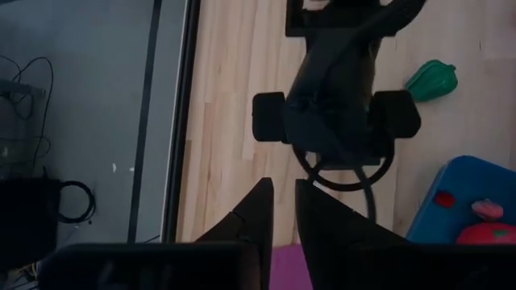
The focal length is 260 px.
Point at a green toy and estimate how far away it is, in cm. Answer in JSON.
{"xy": [434, 81], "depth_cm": 33.6}
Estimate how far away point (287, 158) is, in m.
0.444
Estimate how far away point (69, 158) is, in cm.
203.9
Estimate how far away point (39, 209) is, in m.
1.928
